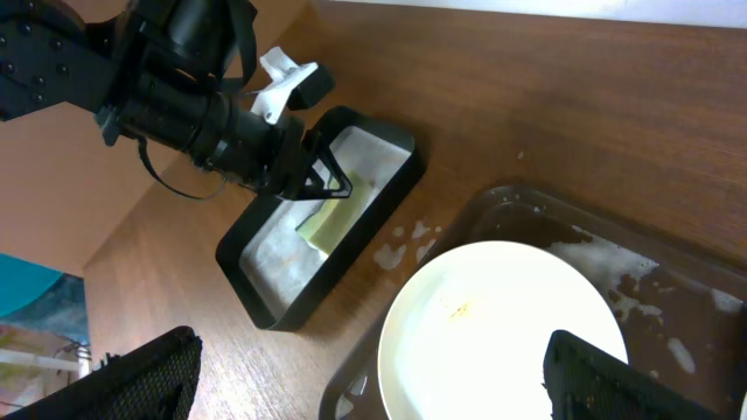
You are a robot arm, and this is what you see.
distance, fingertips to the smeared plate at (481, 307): 26 cm
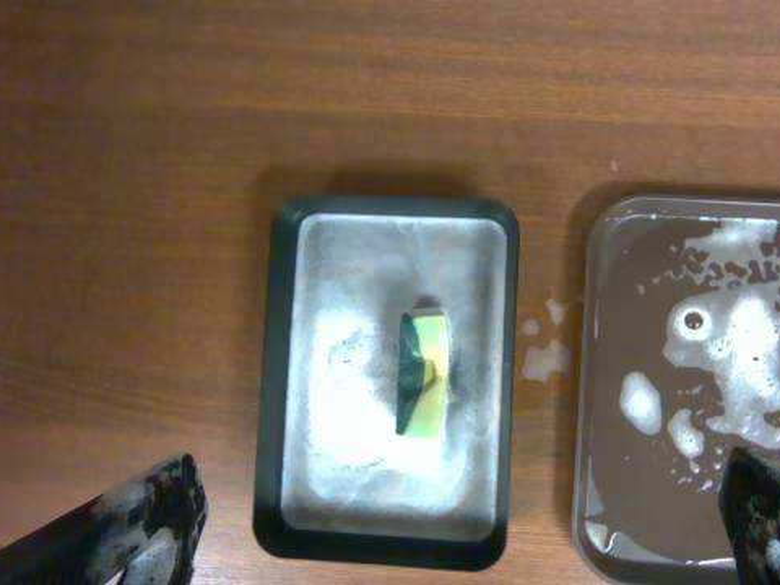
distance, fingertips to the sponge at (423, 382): 29 cm
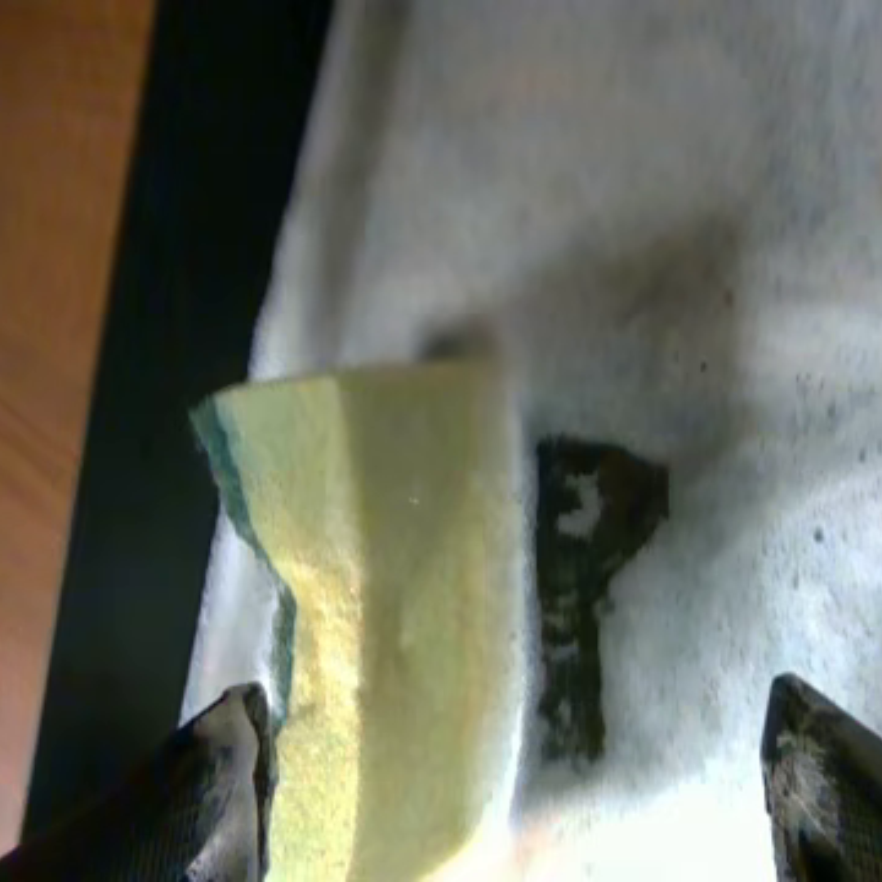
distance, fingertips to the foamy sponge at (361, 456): 5 cm
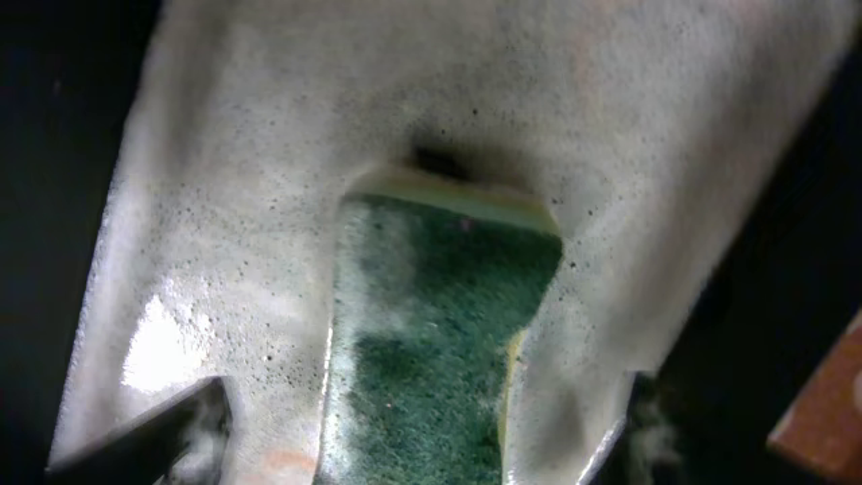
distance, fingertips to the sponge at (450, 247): 3 cm
